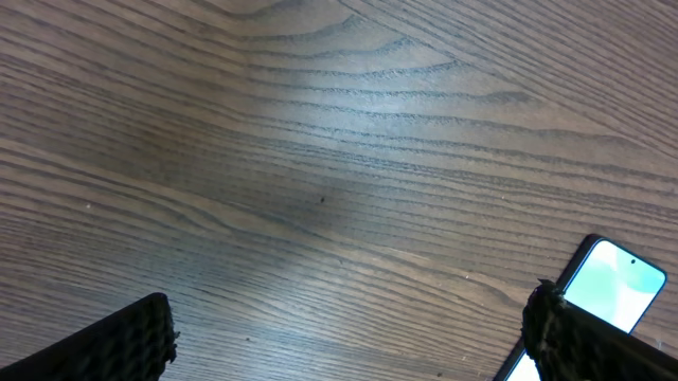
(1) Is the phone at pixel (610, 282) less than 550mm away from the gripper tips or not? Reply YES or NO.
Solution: YES.
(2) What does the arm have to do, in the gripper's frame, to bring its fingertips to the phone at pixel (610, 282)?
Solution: Right by 192mm, then down by 91mm, then forward by 117mm.
